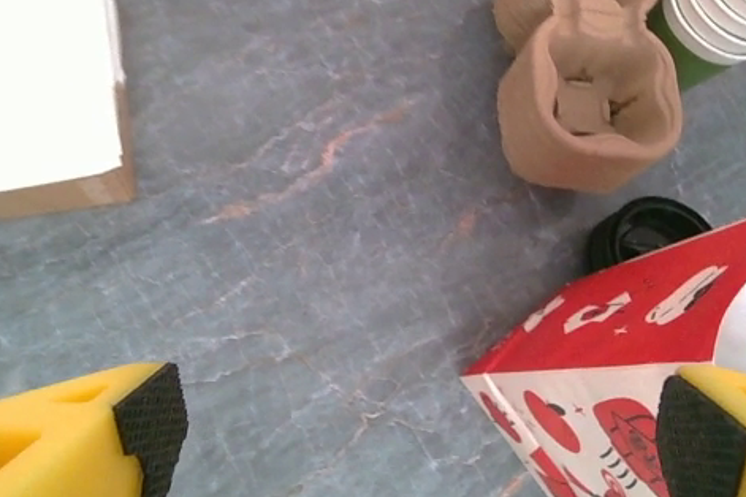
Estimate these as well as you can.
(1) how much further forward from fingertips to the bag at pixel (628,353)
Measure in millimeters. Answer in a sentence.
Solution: The bag at pixel (628,353) lies ahead of the gripper tips, along the gripper axis, by 115 millimeters.
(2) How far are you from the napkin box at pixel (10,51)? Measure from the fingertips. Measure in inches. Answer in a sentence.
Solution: The napkin box at pixel (10,51) is located 14.9 inches from the end effector's fingertips.
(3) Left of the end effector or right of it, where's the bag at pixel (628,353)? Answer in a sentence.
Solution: The side of the gripper that the bag at pixel (628,353) is on is the right.
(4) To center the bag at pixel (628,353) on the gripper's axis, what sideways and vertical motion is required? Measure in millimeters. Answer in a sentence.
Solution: To line the gripper up with the bag at pixel (628,353) in its own frame, it should move 79 millimeters right and 98 millimeters down.
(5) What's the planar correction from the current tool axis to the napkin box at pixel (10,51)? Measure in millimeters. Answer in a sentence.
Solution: Aligning the claw with the napkin box at pixel (10,51) in the gripper's own frame takes 246 millimeters left and 29 millimeters down.
